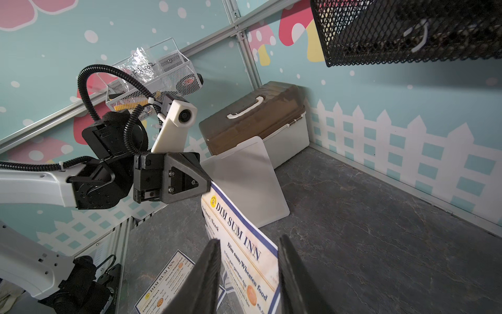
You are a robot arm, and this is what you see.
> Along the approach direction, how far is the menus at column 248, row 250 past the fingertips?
27 millimeters
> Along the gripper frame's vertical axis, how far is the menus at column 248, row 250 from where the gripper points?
down 36 millimeters
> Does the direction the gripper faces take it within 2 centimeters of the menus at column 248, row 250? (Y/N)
N
